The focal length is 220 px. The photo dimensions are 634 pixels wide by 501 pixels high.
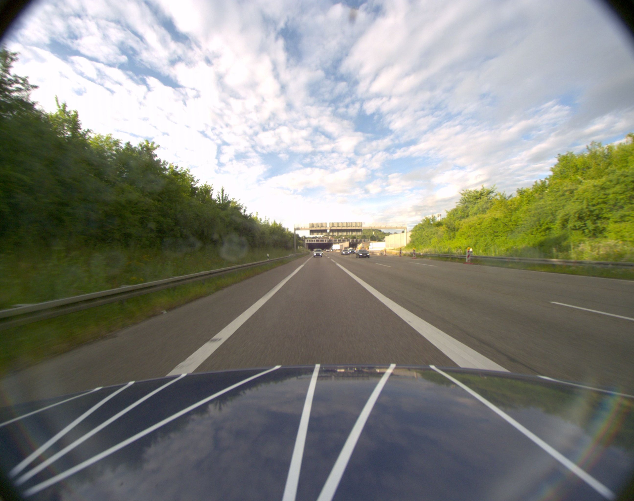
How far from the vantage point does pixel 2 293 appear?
4.59 m

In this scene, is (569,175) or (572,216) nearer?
(572,216)

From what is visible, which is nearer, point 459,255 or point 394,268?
point 394,268

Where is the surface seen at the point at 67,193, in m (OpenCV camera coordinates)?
(-9.51, -2.26, 8.45)

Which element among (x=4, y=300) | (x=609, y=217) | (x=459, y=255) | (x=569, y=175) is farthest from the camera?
(x=569, y=175)

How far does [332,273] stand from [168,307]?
9889 millimetres

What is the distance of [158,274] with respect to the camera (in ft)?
32.4

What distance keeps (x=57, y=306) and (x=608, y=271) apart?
2117 cm

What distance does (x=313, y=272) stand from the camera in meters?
16.3

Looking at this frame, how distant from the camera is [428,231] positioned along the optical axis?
4520cm

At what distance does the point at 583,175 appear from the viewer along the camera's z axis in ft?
75.2

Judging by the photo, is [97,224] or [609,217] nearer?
[97,224]

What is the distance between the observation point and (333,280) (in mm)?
11545

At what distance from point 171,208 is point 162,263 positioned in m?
4.77

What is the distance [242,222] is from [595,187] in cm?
3147

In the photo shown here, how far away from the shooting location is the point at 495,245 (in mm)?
23622

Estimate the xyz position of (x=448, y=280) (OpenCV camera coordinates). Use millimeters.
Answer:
(6153, 1284, 10490)

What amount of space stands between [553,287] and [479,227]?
22.4 m

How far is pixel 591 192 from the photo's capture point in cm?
1687

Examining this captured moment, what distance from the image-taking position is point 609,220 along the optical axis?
53.9 ft

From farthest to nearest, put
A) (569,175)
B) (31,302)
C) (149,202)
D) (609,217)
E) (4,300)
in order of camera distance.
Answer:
(569,175) → (609,217) → (149,202) → (31,302) → (4,300)

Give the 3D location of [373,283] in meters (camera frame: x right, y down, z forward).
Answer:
(2.49, 1.40, 10.09)

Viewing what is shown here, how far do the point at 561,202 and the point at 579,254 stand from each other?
6.97 m
